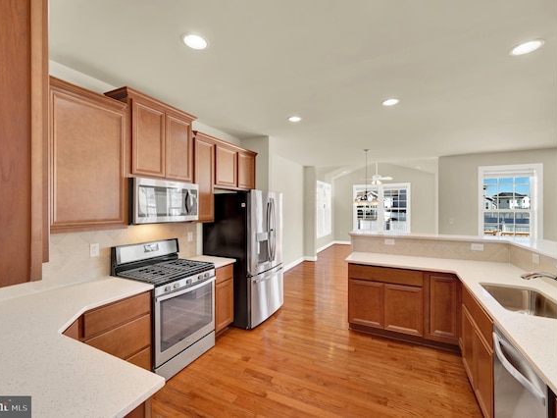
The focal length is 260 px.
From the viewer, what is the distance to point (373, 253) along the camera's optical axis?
3517 mm

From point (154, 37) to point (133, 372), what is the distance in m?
1.90

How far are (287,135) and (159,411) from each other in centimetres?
350

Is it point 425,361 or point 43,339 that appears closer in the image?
point 43,339

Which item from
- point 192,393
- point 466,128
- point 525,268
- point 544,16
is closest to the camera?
point 544,16

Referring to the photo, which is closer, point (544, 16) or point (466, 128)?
point (544, 16)

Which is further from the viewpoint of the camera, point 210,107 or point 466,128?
point 466,128

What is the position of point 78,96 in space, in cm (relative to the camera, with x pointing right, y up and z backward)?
(-146, 82, -190)

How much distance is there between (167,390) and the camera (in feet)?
7.00

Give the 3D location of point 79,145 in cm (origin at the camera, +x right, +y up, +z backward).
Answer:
(-145, 46, -191)

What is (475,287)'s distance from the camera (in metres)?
2.10

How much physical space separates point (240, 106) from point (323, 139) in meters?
1.81

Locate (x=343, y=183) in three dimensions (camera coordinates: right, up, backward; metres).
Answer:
(2.54, 0.98, -10.20)

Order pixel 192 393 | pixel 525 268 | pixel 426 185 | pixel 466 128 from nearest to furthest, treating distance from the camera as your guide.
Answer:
pixel 192 393, pixel 525 268, pixel 466 128, pixel 426 185

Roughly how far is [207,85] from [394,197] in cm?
851

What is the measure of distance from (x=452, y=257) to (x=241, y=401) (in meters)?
2.75

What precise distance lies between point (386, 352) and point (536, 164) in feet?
16.0

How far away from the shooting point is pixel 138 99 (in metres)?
2.28

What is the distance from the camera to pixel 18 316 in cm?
151

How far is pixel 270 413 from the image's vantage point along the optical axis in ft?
6.23

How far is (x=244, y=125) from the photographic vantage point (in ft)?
11.5

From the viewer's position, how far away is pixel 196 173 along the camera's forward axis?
2916 mm

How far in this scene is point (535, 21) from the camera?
1.54 metres
